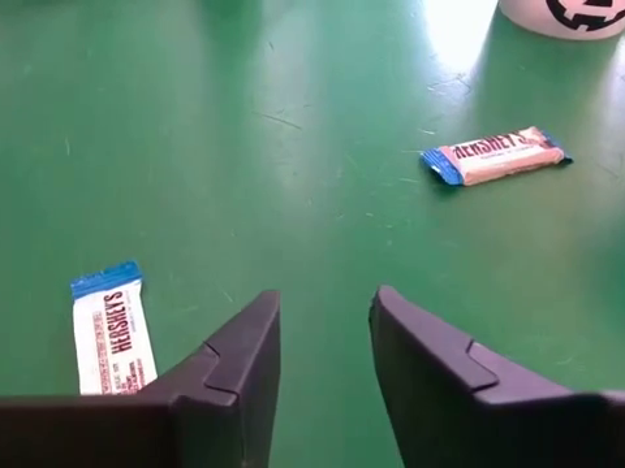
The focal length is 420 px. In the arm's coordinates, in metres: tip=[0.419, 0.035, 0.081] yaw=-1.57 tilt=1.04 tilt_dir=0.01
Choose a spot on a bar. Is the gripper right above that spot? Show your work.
Bar: pixel (112, 326)
Where the gripper would land: (319, 408)
Offset right in the picture ≈ -0.092 m
Offset up in the picture ≈ 0.033 m
Picture right, in the arm's axes = (cos(yaw), sin(yaw)) = (cos(-1.57), sin(-1.57)) = (0.001, -1.000)
Picture up, in the arm's axes = (-sin(yaw), cos(yaw)) = (1.000, 0.001)
Move = offset right · picture right + offset up · picture up = -0.092 · (0.001, -1.000) + 0.033 · (1.000, 0.001) = (0.033, 0.092) m
Goal = tip + move = (0.419, 0.035) + (0.033, 0.092) = (0.452, 0.127) m
Distance to move = √(0.033² + 0.092²) = 0.098 m
Lined up (within 0.02 m)? 0.098 ≥ 0.02, so no
